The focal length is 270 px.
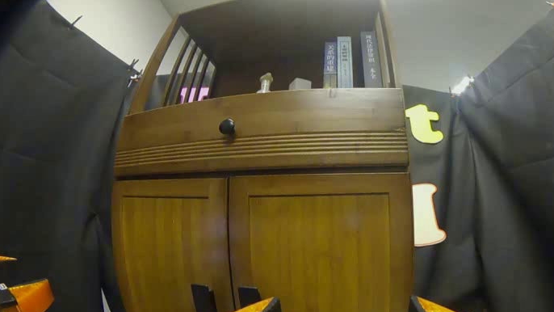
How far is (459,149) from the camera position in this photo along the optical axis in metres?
1.116

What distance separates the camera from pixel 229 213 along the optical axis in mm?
409

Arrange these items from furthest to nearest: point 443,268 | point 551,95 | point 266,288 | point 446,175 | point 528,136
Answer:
1. point 446,175
2. point 443,268
3. point 528,136
4. point 551,95
5. point 266,288

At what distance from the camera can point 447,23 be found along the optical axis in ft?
3.123

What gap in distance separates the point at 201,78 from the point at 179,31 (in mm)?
241

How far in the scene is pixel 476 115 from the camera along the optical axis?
104.4 cm

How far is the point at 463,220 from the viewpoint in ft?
3.122

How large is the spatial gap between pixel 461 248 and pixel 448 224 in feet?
0.493

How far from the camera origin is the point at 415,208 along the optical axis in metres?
1.017

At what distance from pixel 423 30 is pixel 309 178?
1249 mm

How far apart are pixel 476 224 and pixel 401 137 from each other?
0.966 m

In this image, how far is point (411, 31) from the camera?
1.111 m

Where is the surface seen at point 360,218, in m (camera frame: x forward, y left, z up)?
(0.354, -0.120, -0.103)

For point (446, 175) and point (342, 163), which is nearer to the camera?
point (342, 163)

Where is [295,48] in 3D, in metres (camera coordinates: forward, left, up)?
(0.874, -0.044, 0.440)

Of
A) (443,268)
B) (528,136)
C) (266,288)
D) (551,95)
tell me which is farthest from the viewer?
(443,268)

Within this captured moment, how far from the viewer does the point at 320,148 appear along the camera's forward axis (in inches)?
15.74

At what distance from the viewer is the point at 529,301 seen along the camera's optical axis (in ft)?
1.498

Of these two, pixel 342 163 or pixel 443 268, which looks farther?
pixel 443 268

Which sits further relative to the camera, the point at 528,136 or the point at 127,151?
the point at 528,136

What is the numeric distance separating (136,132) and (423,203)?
1.135 m

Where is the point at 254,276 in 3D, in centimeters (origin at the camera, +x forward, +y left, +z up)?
(37.1, 4.5, -20.9)

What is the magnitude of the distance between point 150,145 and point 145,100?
19.6cm
